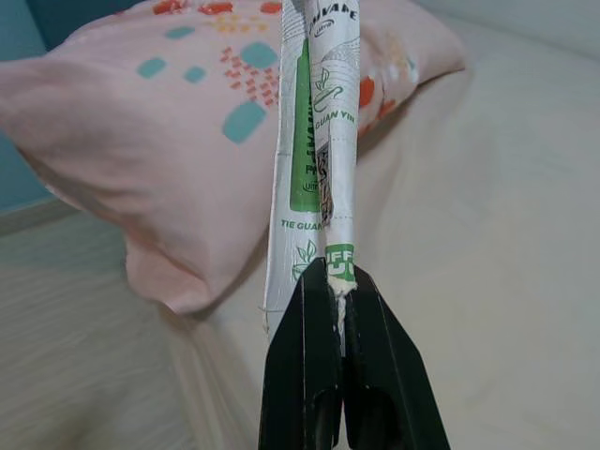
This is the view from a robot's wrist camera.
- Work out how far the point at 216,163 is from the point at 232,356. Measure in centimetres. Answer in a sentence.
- The point at 232,356 lies at a distance from the point at 216,163 of about 14.5 centimeters.
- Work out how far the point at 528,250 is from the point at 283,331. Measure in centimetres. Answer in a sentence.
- The point at 283,331 lies at a distance from the point at 528,250 of about 34.3 centimeters.
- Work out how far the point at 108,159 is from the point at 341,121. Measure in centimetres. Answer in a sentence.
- The point at 341,121 lies at a distance from the point at 108,159 of about 26.6 centimeters.
